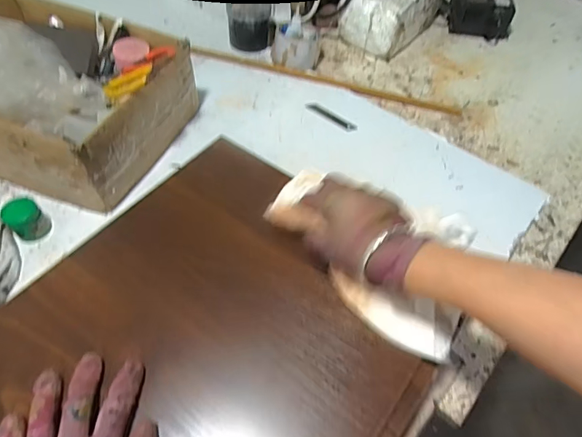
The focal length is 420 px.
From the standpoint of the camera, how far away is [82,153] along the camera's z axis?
0.469m

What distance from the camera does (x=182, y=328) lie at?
394mm

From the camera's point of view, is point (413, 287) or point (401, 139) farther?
point (401, 139)

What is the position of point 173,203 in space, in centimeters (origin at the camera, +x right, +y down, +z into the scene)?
(-13.5, -1.7, 48.2)

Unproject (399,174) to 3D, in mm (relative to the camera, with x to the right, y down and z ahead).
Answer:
(163, -66, 627)

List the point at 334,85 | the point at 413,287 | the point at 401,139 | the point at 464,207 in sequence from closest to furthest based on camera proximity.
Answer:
the point at 413,287 → the point at 464,207 → the point at 401,139 → the point at 334,85

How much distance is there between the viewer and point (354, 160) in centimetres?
64.1

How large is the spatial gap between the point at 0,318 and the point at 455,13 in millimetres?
977

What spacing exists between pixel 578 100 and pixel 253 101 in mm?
600

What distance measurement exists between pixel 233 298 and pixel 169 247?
0.092 metres

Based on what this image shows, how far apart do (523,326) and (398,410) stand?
5.43 inches

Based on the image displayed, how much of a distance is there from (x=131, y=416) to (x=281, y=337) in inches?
5.49

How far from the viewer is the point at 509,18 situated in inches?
33.50

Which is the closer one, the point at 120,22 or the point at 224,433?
the point at 224,433

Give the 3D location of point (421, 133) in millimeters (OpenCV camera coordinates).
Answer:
(215, -141, 689)

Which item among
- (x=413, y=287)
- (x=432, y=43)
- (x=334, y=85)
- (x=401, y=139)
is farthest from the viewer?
(x=432, y=43)

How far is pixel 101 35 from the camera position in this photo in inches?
25.04

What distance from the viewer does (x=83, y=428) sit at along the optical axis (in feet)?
1.058

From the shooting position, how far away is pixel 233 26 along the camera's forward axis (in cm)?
77.7

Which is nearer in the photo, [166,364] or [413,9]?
[166,364]

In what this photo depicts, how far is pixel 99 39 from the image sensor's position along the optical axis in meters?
0.638

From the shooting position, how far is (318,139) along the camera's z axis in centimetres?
66.9

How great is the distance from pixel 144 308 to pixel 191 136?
0.338 m
